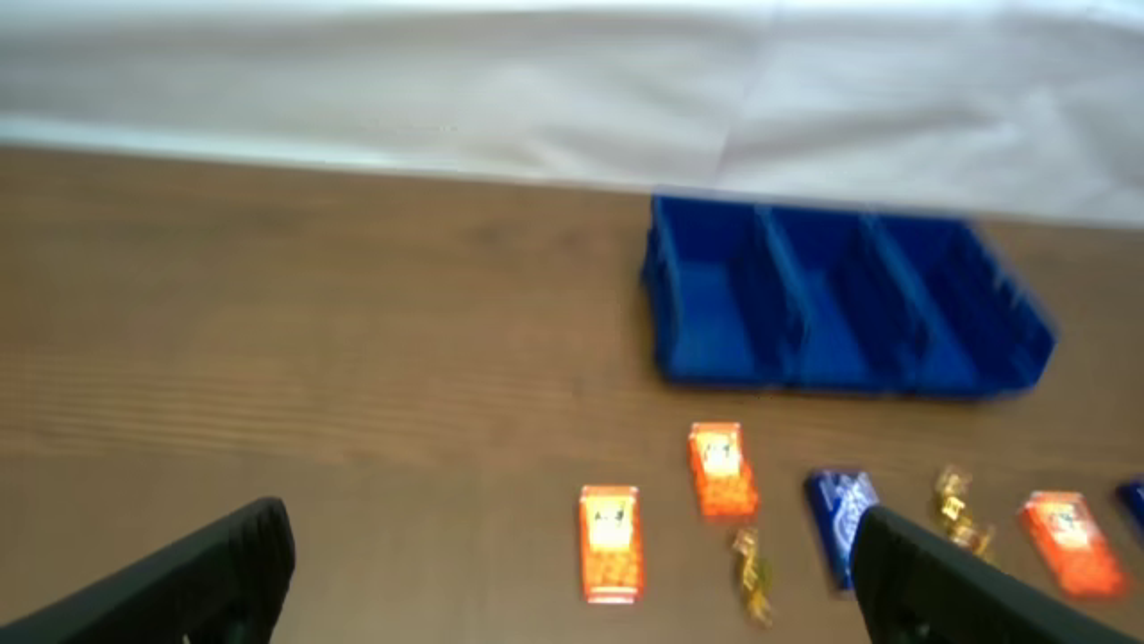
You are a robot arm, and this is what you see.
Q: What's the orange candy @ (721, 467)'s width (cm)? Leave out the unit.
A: 4.2
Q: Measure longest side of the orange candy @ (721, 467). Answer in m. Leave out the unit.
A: 0.073
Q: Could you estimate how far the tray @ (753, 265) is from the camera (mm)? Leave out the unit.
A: 506
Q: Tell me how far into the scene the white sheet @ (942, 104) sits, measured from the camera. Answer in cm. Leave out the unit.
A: 58.5
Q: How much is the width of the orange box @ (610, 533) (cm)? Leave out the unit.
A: 3.8
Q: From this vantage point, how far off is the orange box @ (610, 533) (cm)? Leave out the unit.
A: 37.5
